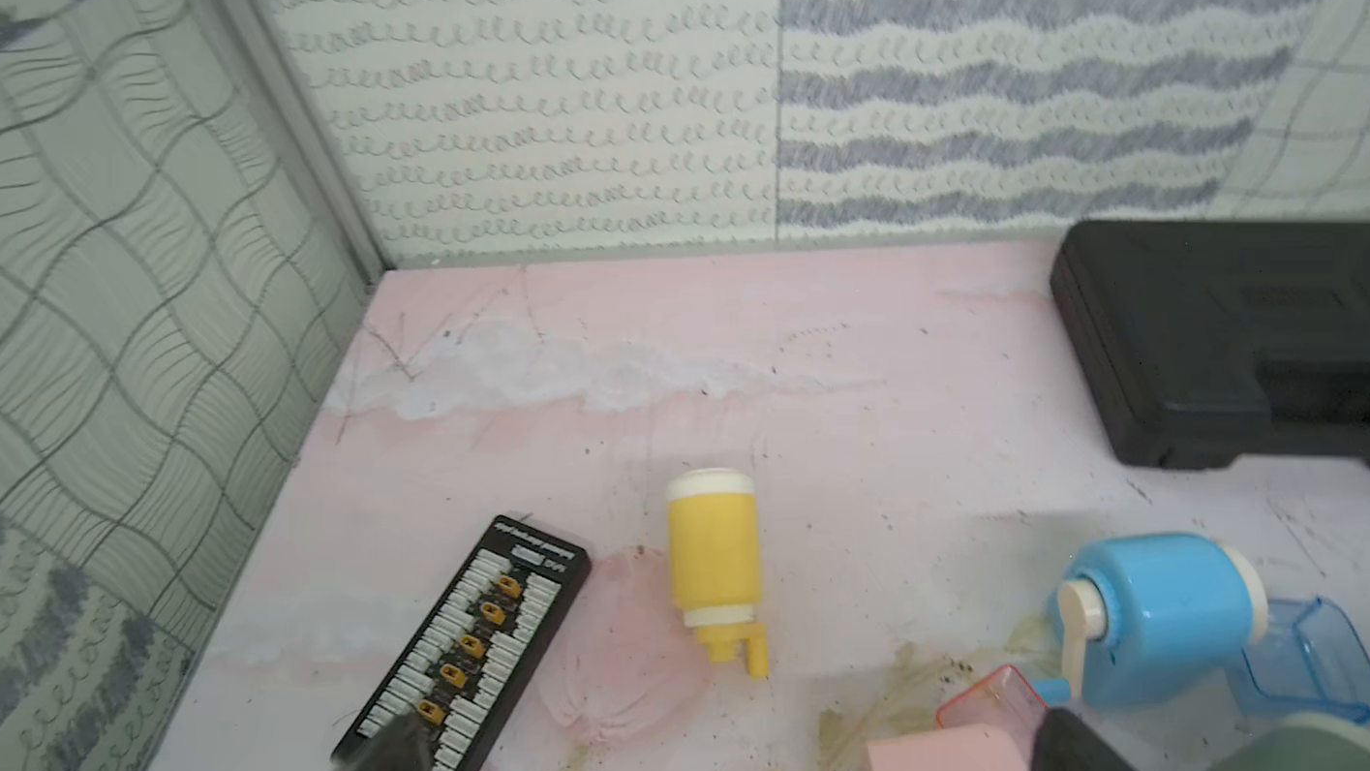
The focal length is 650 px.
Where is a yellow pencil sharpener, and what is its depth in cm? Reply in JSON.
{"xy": [712, 570], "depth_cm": 31.6}
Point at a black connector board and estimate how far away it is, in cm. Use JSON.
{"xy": [479, 653], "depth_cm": 35.7}
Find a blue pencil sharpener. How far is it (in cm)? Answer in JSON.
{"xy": [1164, 622], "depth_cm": 29.0}
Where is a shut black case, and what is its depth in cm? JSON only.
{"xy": [1293, 351], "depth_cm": 40.9}
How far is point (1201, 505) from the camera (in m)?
0.415
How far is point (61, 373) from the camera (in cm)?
35.0
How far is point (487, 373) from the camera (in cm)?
51.8
